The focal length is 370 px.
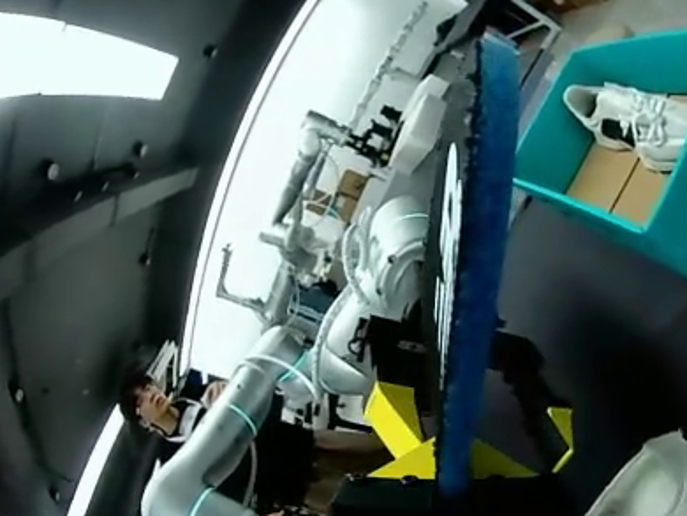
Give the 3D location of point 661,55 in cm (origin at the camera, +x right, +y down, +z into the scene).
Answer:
(41.4, -32.3, 32.6)

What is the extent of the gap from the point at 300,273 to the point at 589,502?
170.0 cm

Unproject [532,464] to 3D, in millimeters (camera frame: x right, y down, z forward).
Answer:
(269, 312, 439)

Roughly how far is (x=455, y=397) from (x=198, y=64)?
4.93 meters

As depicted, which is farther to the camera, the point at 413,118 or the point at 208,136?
the point at 208,136

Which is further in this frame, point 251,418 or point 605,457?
point 251,418

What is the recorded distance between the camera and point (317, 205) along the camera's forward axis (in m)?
4.53

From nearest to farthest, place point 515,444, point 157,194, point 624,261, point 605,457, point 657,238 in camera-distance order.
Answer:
point 657,238
point 605,457
point 624,261
point 515,444
point 157,194

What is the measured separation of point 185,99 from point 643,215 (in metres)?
4.84

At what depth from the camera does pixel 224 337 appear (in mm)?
5412

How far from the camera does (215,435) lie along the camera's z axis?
559 mm

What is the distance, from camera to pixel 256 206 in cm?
481.1

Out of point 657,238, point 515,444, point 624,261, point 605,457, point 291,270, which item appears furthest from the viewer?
point 291,270

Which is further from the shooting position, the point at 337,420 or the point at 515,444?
the point at 337,420

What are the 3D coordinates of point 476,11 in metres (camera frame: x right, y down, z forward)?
(1.005, -2.337, 2.734)

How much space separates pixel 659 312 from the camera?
32.4 cm

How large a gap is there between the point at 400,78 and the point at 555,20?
174.0cm

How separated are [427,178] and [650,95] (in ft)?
4.32

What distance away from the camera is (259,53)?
161.73 inches

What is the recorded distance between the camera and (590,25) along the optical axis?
2108 mm

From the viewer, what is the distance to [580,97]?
49.0 centimetres

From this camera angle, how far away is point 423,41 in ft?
13.29

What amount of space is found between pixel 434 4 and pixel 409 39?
61.2 cm
